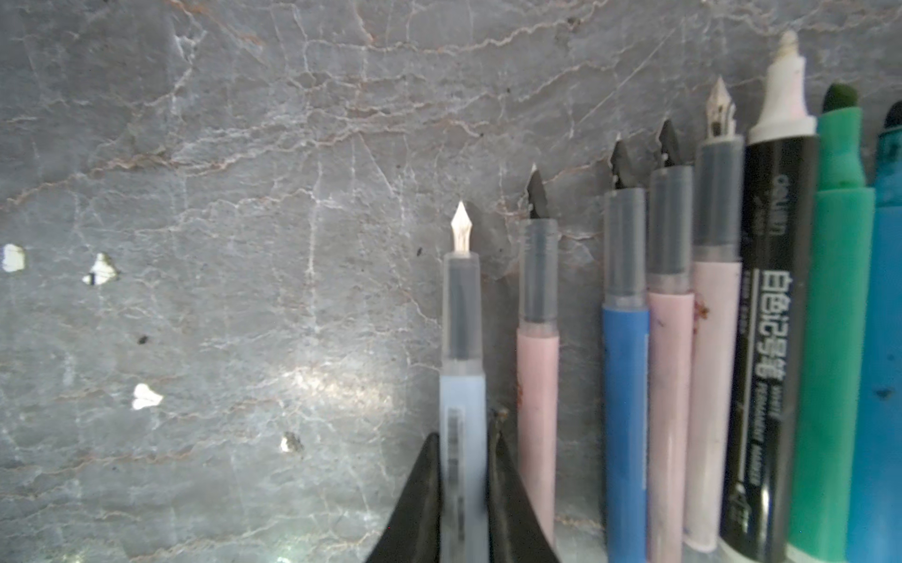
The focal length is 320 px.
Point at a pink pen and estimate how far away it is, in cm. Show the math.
Location: (537, 333)
Edges: (517, 356), (558, 356)
Size in the image = 558 - 517 = 41 px
Physical size ~ 1.1 cm
Distance from the camera = focal length * physical size / size in the image = 320 * 1.1 / 41 = 8.6 cm
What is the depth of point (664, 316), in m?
0.086
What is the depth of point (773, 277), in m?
0.082
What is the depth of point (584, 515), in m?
0.102
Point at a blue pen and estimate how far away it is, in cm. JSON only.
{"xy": [625, 315], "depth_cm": 8.7}
